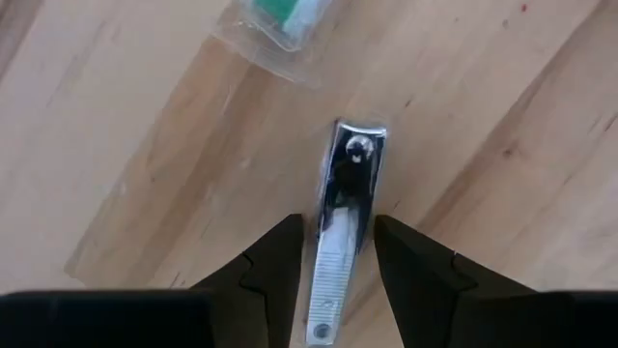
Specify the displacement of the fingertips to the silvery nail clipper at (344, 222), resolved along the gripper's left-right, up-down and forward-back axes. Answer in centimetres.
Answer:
0.0 cm to the right; 0.7 cm up; 0.7 cm back
